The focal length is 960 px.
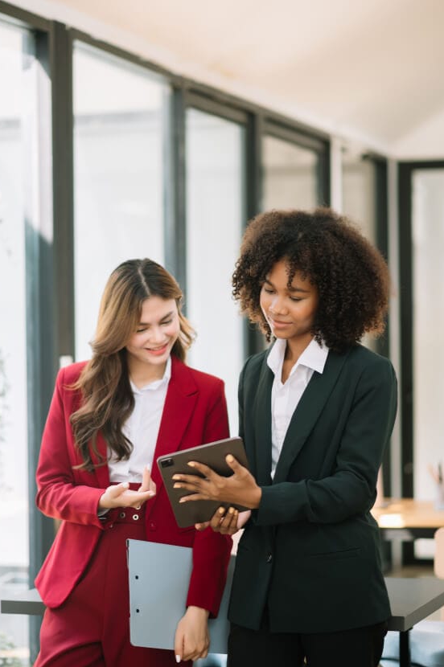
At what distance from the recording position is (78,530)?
2222 millimetres

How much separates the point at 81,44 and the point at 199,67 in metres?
0.90

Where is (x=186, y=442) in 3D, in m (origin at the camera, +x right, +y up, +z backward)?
(-0.08, -0.25, -2.20)

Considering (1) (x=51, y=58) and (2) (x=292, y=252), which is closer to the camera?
(2) (x=292, y=252)

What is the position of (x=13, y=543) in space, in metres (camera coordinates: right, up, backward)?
(-0.73, -0.74, -3.38)

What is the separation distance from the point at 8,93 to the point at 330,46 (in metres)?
1.91

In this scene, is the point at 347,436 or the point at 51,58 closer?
the point at 347,436

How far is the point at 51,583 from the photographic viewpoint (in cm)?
222

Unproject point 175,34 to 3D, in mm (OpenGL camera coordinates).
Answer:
(-191, 1238, -3974)

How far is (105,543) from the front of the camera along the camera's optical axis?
7.17ft

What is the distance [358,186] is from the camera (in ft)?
21.4

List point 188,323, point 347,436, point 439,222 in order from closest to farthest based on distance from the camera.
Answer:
point 347,436 < point 188,323 < point 439,222

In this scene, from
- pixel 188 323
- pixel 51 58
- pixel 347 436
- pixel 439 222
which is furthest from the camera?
pixel 439 222

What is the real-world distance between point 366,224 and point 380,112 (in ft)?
2.88

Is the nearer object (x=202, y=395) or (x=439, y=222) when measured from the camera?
(x=202, y=395)

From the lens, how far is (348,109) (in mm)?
5766

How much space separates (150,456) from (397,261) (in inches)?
192

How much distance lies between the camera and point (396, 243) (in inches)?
269

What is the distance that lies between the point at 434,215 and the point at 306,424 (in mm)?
5006

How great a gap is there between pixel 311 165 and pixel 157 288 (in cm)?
386

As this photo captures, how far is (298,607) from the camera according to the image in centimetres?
197

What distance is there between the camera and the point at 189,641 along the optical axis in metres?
2.10

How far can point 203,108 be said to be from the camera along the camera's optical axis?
14.8ft
